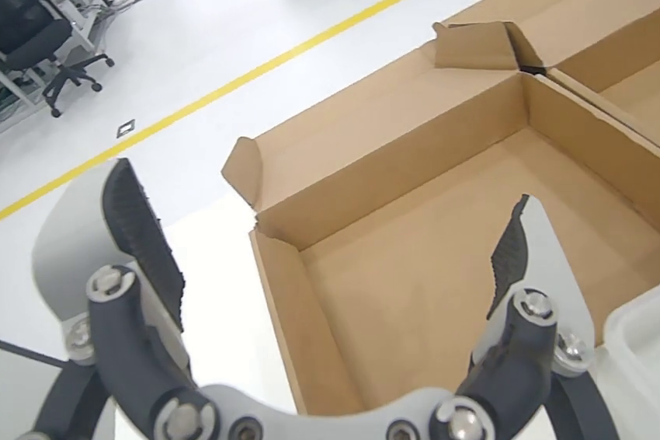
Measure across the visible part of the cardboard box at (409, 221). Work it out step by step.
Real span: about 32.7 cm
Edges: (261, 275), (641, 138)
Span in the image = sqrt((641 - 261)^2 + (275 - 138)^2) = 404 px
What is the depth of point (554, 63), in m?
0.36
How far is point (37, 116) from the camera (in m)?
2.81
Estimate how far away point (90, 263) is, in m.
0.08
